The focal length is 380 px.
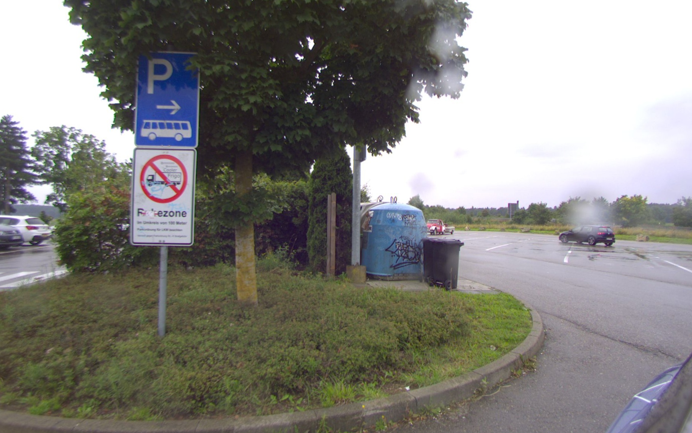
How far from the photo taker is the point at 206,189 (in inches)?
202

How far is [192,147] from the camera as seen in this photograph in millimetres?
3597

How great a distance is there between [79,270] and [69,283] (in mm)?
920

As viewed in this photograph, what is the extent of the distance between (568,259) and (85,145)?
15.5 meters

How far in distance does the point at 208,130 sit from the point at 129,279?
11.6ft

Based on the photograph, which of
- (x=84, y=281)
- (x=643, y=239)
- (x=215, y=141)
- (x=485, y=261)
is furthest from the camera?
(x=643, y=239)

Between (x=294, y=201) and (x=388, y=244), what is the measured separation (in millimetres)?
2903

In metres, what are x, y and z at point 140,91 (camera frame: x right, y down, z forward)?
(-1.96, -1.15, 3.56)

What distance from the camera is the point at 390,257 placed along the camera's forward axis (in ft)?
26.1

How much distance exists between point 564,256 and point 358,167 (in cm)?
1197

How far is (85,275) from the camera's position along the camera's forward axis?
267 inches

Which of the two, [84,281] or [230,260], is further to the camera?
[230,260]

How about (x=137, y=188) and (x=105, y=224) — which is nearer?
(x=105, y=224)

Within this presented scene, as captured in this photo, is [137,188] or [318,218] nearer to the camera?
[137,188]

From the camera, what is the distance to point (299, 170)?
4.80 meters

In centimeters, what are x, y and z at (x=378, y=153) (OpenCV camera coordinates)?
(51, -96, 595)

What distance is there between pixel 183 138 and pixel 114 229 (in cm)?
99

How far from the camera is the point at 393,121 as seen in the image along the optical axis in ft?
15.0

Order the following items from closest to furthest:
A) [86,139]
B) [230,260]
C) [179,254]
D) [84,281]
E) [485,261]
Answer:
[86,139] < [84,281] < [179,254] < [230,260] < [485,261]

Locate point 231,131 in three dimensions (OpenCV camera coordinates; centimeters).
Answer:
(-119, -85, 390)

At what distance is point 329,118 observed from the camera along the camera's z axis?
160 inches

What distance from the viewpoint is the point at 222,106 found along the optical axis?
3.65m

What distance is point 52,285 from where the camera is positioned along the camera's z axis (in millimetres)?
5887
